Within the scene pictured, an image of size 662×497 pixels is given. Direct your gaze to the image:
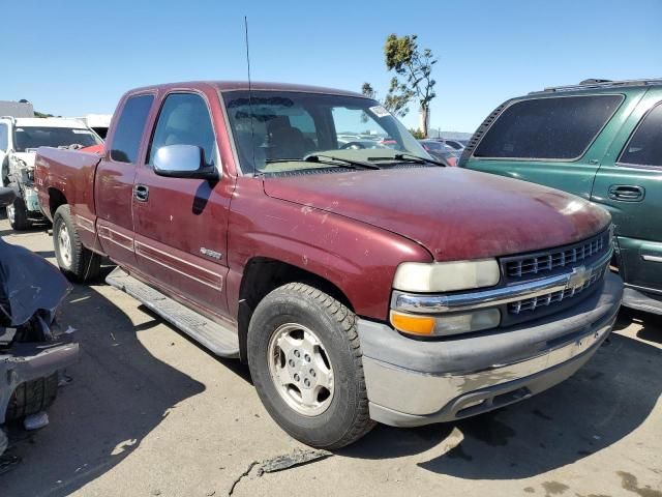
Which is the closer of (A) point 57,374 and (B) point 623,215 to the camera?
(A) point 57,374

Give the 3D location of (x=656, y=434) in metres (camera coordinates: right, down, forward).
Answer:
(1.85, 1.05, 2.92)

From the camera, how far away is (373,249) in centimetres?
218

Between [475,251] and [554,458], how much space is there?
52.4 inches

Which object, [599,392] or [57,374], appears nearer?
[57,374]

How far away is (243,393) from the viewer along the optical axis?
3268 millimetres

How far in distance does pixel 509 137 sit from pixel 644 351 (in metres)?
2.16

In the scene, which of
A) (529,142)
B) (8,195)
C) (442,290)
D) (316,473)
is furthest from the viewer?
(529,142)

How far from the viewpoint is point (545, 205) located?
8.73 feet

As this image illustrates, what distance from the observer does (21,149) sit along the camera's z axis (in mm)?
9195

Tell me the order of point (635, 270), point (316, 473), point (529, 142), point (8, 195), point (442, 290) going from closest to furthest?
1. point (442, 290)
2. point (316, 473)
3. point (8, 195)
4. point (635, 270)
5. point (529, 142)

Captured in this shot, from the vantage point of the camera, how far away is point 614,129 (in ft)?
13.4

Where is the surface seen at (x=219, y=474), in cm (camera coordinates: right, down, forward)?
(-54, 110, 251)

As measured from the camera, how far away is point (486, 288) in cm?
217

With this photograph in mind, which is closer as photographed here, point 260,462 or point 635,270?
point 260,462

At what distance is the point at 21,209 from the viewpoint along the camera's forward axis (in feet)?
27.7

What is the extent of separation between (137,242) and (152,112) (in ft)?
3.28

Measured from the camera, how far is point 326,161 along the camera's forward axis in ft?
10.5

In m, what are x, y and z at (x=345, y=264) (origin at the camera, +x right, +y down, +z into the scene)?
(0.07, 0.07, 2.26)

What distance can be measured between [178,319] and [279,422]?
1.08 metres

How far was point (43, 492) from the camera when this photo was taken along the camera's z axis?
2355mm

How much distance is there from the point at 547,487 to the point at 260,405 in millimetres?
1629

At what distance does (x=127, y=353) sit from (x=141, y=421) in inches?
40.6
